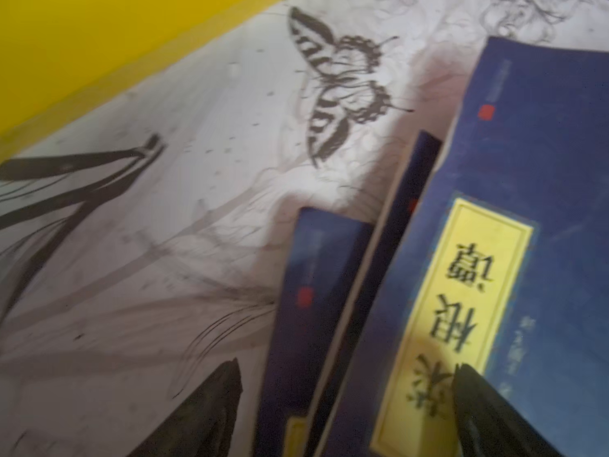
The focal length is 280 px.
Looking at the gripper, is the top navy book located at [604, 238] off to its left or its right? Right
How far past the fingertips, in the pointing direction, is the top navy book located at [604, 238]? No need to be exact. 3 centimetres
